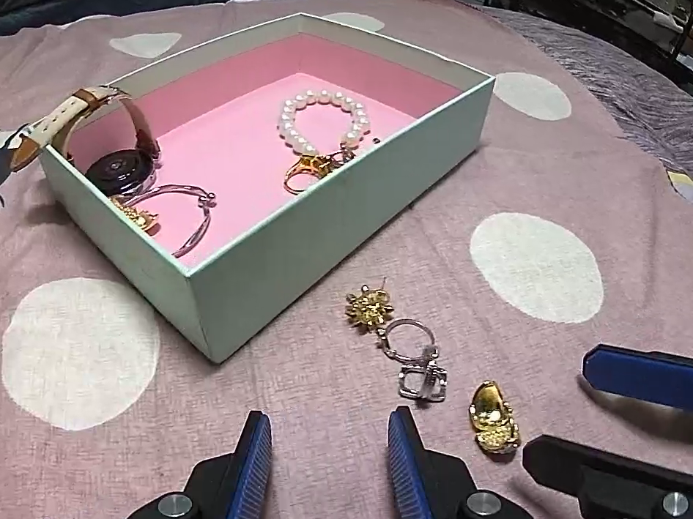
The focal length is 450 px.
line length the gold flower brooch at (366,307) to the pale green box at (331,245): 1 in
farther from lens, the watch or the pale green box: The watch
